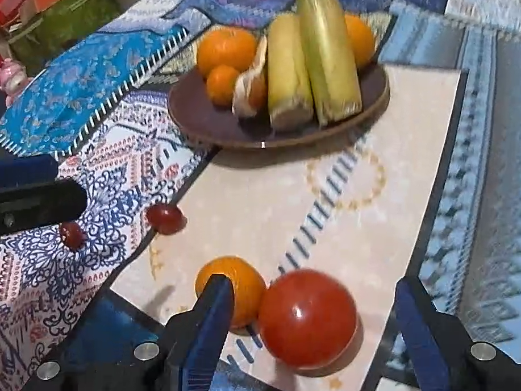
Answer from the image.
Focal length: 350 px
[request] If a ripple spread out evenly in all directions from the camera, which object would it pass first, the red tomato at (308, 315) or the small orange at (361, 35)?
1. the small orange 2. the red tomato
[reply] 2. the red tomato
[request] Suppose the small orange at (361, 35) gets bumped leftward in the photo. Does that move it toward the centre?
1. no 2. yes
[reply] 2. yes
